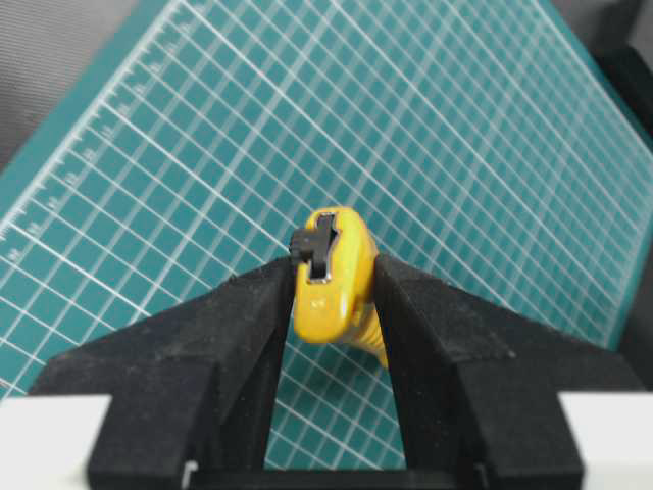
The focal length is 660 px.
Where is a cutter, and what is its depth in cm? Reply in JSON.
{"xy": [329, 296], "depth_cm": 13.7}
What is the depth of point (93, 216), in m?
0.200
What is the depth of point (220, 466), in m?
0.077
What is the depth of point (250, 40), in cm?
22.8
